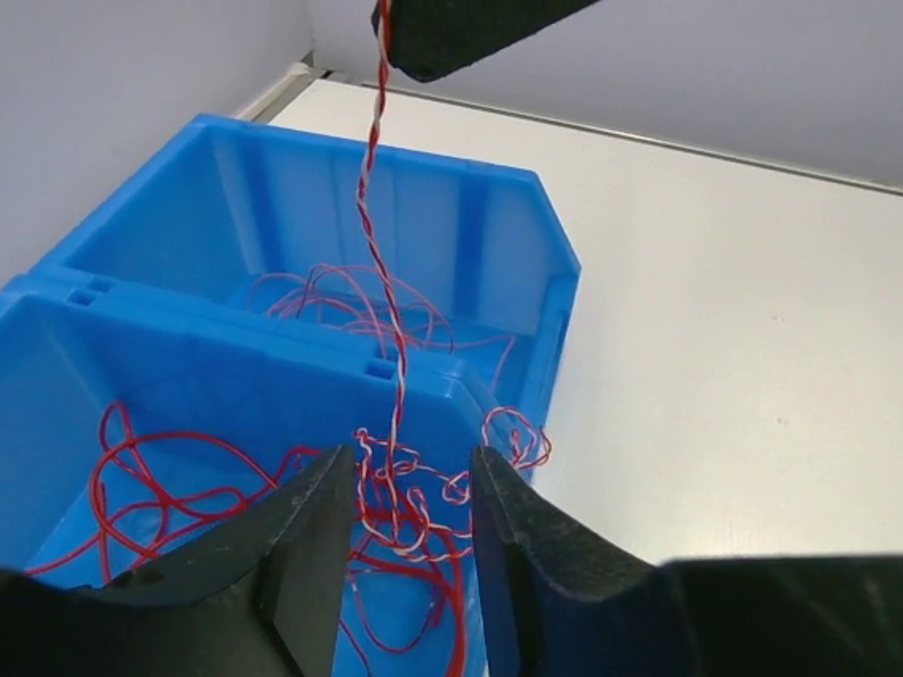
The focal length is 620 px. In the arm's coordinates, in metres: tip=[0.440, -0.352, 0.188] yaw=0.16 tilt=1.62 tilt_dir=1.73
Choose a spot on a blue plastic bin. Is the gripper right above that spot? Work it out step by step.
Blue plastic bin: pixel (242, 201)
Where the gripper would land: (424, 676)
Gap right in the picture ≈ -0.115 m
Gap up in the picture ≈ 0.262 m
Picture right, in the arm's axes = (cos(yaw), sin(yaw)) = (cos(0.16), sin(0.16)) = (0.987, 0.159)
Picture up, in the arm's axes = (-sin(yaw), cos(yaw)) = (-0.159, 0.987)
Move = gap right × picture right + gap up × picture up = -0.115 × (0.987, 0.159) + 0.262 × (-0.159, 0.987) = (-0.155, 0.240) m
Goal = tip + move = (0.440, -0.352) + (-0.155, 0.240) = (0.285, -0.112) m
Length of the move = √((-0.155)² + 0.240²) = 0.286 m
Lined up (within 0.02 m)? 0.286 ≥ 0.02, so no
